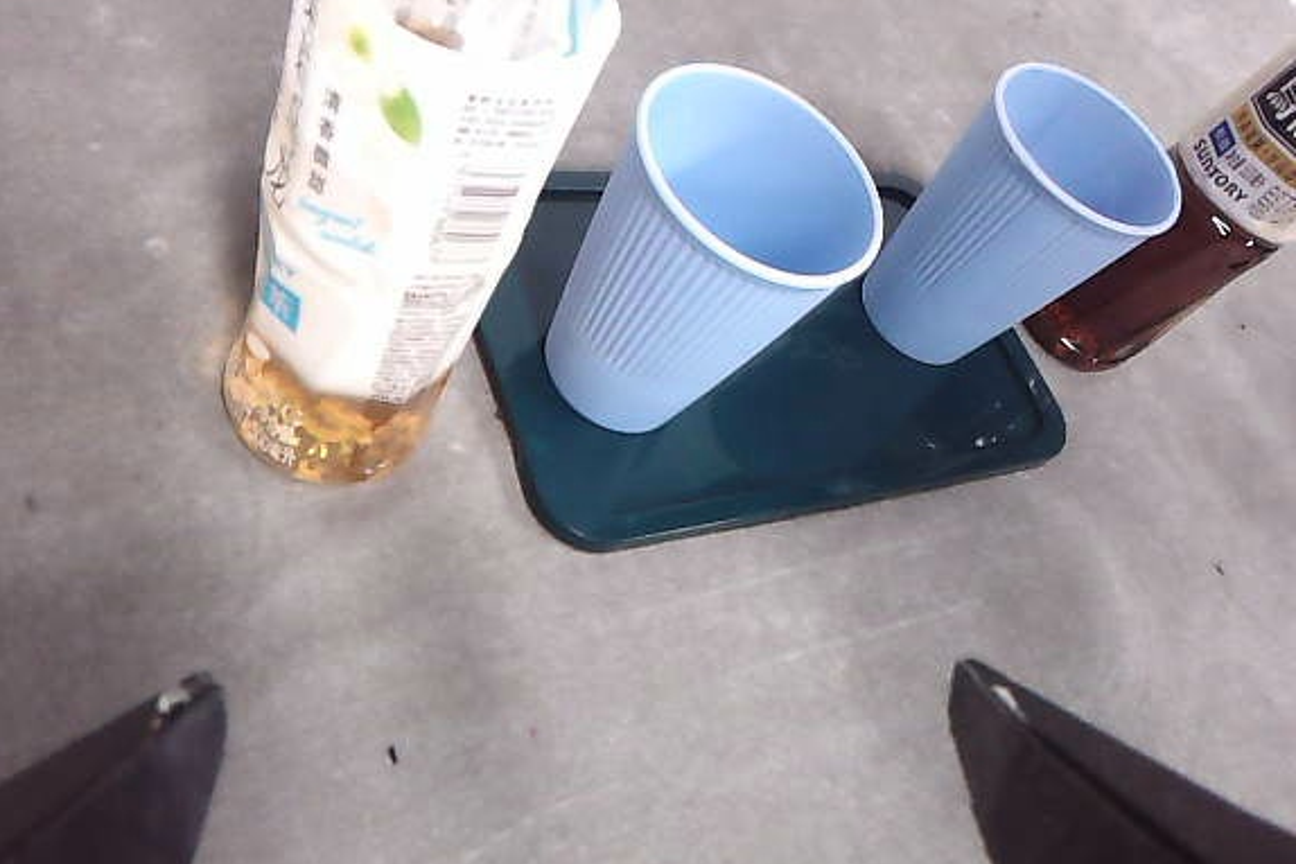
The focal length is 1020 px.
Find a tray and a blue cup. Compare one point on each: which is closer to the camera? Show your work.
Tray: at (832, 425), depth ≈ 43.6 cm
Blue cup: at (737, 213), depth ≈ 36.7 cm
Depths: 36.7 < 43.6
Closer: blue cup
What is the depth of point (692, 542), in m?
0.384
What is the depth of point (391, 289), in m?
0.252
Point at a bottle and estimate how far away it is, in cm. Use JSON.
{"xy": [1238, 156], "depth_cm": 42.7}
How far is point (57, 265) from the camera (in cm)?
33.3
